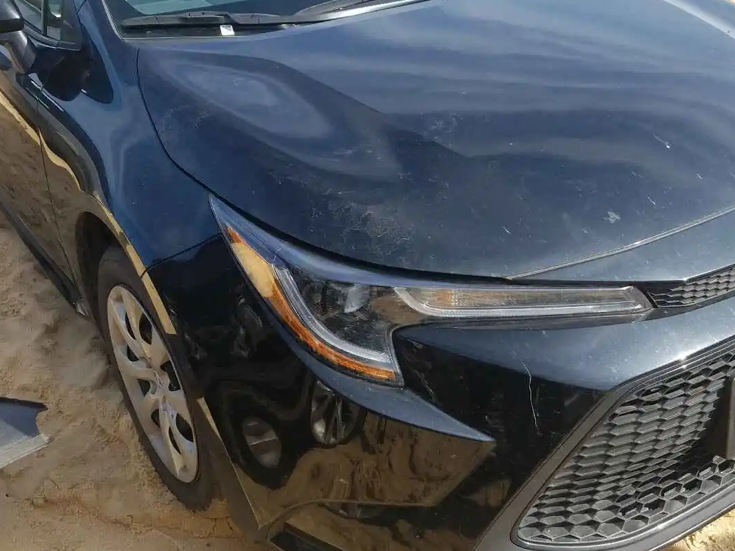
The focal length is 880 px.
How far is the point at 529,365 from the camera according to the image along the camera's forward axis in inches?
58.6

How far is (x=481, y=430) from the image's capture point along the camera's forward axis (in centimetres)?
151

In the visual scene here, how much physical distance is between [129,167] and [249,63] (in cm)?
36

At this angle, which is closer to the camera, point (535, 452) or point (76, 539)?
point (535, 452)

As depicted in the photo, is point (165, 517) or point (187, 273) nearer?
point (187, 273)

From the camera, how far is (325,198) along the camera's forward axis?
164cm

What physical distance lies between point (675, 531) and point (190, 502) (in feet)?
3.78

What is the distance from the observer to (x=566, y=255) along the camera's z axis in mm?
1528

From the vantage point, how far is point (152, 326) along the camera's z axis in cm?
200

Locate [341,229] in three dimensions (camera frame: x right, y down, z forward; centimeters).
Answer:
(-5, -8, 159)

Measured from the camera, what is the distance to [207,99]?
6.30 feet

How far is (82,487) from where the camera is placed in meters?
2.46

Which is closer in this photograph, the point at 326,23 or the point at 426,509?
the point at 426,509

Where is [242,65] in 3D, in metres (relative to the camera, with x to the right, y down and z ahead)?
(-0.29, -0.48, 2.03)

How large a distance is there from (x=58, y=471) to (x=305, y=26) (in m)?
1.39

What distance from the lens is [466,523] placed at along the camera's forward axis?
1.57 m

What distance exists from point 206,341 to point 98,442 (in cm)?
105

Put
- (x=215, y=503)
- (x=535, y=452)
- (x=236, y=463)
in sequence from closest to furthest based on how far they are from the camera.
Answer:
(x=535, y=452) < (x=236, y=463) < (x=215, y=503)

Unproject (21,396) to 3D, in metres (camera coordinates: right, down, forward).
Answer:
(-1.08, 0.37, 2.85)

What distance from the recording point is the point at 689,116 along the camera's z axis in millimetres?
1807

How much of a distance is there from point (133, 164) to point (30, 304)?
1.65 meters

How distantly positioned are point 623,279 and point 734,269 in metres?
0.22

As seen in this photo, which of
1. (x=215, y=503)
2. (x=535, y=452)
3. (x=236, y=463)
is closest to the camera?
(x=535, y=452)
